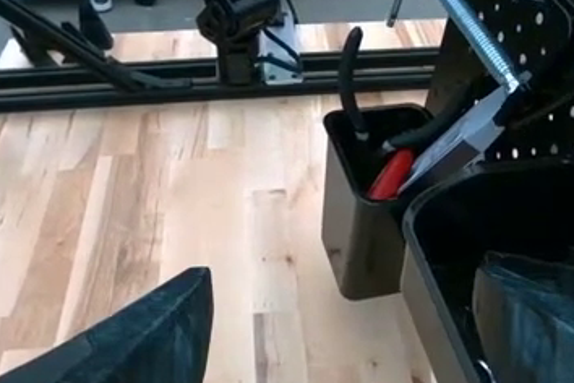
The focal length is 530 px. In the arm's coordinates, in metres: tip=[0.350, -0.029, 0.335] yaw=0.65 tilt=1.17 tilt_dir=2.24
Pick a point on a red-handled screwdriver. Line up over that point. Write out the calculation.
Red-handled screwdriver: pixel (388, 172)
Spot straight below the gripper: below the picture
Error right in the picture ≈ 0.051 m
Error up in the picture ≈ 0.219 m
Picture right, in the arm's axes = (cos(yaw), sin(yaw)) = (cos(0.65), sin(0.65)) = (0.796, 0.605)
Picture up, in the arm's axes = (-sin(yaw), cos(yaw)) = (-0.605, 0.796)
Move = error right · picture right + error up · picture up = 0.051 · (0.796, 0.605) + 0.219 · (-0.605, 0.796) = (-0.092, 0.205) m
Target = tip + move = (0.350, -0.029) + (-0.092, 0.205) = (0.258, 0.176) m
Distance to move = √((-0.092)² + 0.205²) = 0.225 m
Already lined up (within 0.02 m)? 0.225 ≥ 0.02, so no
